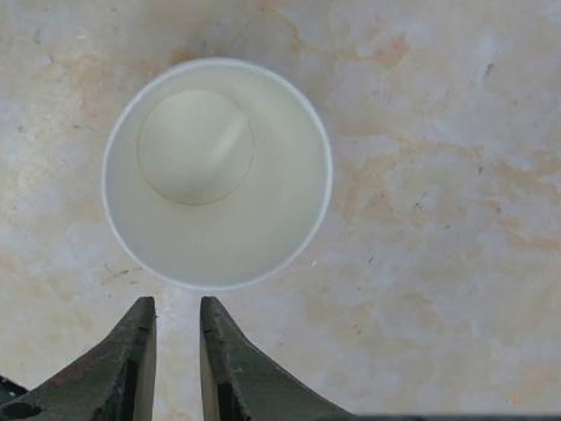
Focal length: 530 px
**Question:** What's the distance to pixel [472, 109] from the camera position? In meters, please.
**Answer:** Close to 0.318 meters.

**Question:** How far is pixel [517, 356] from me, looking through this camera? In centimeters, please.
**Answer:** It's about 37.3 centimeters away.

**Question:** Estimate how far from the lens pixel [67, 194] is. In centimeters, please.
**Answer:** About 27.1 centimeters.

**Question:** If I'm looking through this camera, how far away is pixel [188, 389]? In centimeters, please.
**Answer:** It's about 31.9 centimeters away.

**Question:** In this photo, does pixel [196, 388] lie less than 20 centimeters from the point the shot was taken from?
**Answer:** no

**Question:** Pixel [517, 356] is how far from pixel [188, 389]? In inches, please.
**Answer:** It's about 8.6 inches.

